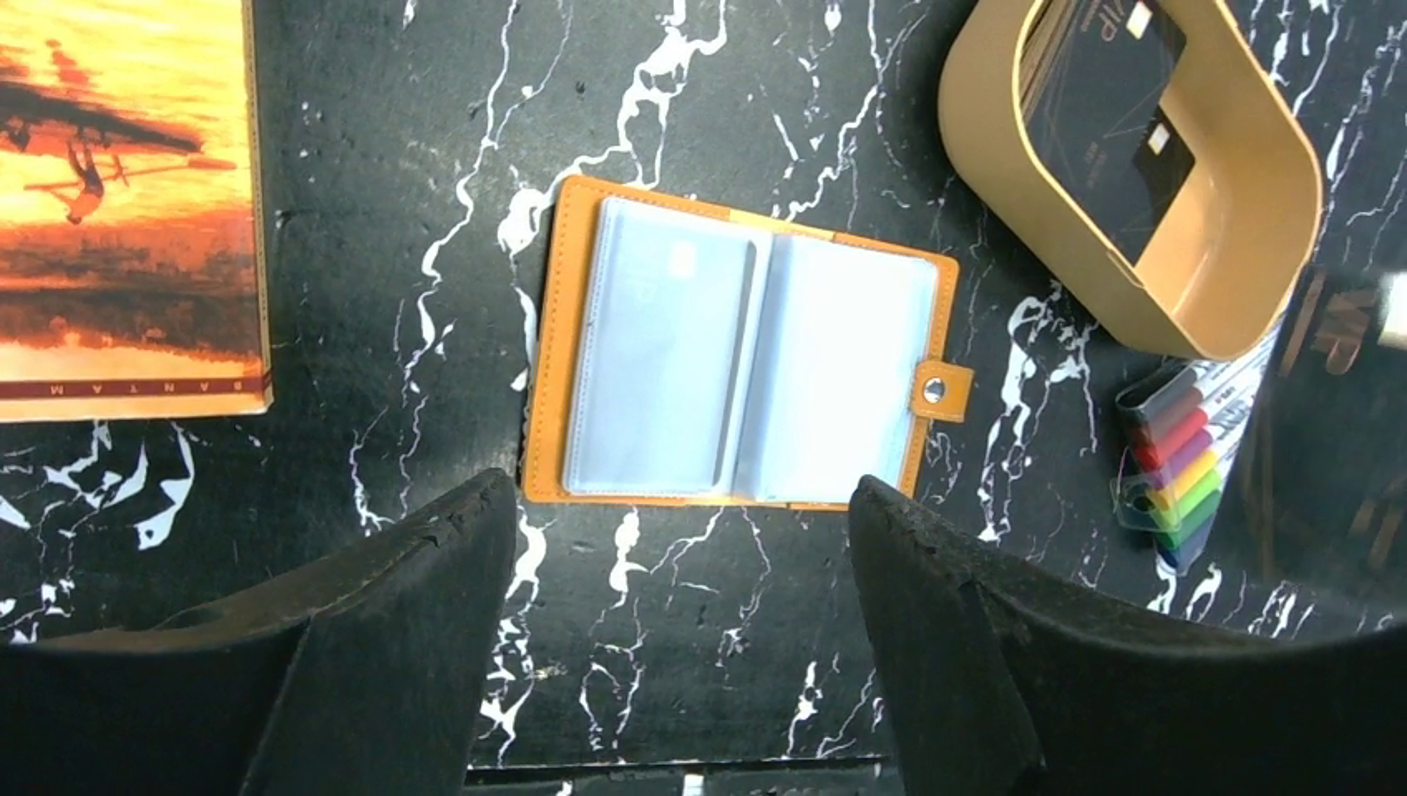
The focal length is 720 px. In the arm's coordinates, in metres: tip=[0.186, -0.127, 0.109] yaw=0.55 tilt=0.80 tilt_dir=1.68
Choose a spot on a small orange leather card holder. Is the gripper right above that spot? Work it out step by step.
Small orange leather card holder: at (769, 382)
Spot straight below the gripper: (573, 420)
Offset right in the picture ≈ 0.070 m
Offset up in the picture ≈ 0.007 m
Picture right, in the arm's axes = (cos(yaw), sin(yaw)) = (cos(0.55), sin(0.55)) = (0.853, 0.523)
Picture up, in the arm's axes = (-sin(yaw), cos(yaw)) = (-0.523, 0.853)
Move = offset right × picture right + offset up × picture up = 0.070 × (0.853, 0.523) + 0.007 × (-0.523, 0.853) = (0.056, 0.043) m
Target = tip + move = (0.186, -0.127) + (0.056, 0.043) = (0.242, -0.084) m
Distance to move = √(0.056² + 0.043²) = 0.071 m
Lined up (within 0.02 m)? 0.071 ≥ 0.02, so no
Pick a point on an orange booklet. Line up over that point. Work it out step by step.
Orange booklet: at (133, 322)
Spot straight below the gripper: (573, 420)
Offset right in the picture ≈ -0.109 m
Offset up in the picture ≈ 0.033 m
Picture right, in the arm's axes = (cos(yaw), sin(yaw)) = (cos(0.55), sin(0.55)) = (0.853, 0.523)
Picture up, in the arm's axes = (-sin(yaw), cos(yaw)) = (-0.523, 0.853)
Move = offset right × picture right + offset up × picture up = -0.109 × (0.853, 0.523) + 0.033 × (-0.523, 0.853) = (-0.110, -0.029) m
Target = tip + move = (0.186, -0.127) + (-0.110, -0.029) = (0.076, -0.156) m
Distance to move = √((-0.110)² + (-0.029)²) = 0.114 m
Already lined up (within 0.02 m)? 0.114 ≥ 0.02, so no
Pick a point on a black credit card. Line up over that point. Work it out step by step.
Black credit card: at (1105, 141)
Spot straight below the gripper: (573, 420)
Offset right in the picture ≈ 0.201 m
Offset up in the picture ≈ 0.095 m
Picture right, in the arm's axes = (cos(yaw), sin(yaw)) = (cos(0.55), sin(0.55)) = (0.853, 0.523)
Picture up, in the arm's axes = (-sin(yaw), cos(yaw)) = (-0.523, 0.853)
Move = offset right × picture right + offset up × picture up = 0.201 × (0.853, 0.523) + 0.095 × (-0.523, 0.853) = (0.122, 0.186) m
Target = tip + move = (0.186, -0.127) + (0.122, 0.186) = (0.308, 0.059) m
Distance to move = √(0.122² + 0.186²) = 0.222 m
Already lined up (within 0.02 m)? 0.222 ≥ 0.02, so no
